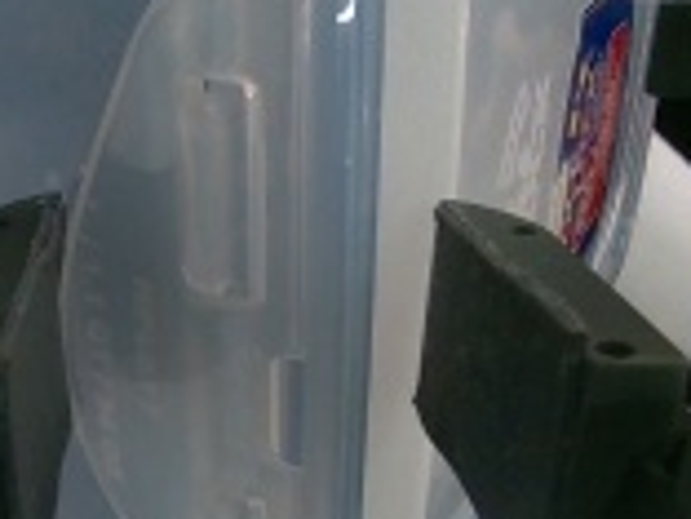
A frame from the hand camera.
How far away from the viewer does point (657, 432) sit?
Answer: 8.6 centimetres.
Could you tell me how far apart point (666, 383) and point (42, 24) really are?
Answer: 9.0 centimetres.
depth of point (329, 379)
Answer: 12.5 centimetres.
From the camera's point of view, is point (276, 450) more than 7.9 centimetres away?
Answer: Yes.
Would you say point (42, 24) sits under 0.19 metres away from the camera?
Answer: Yes.
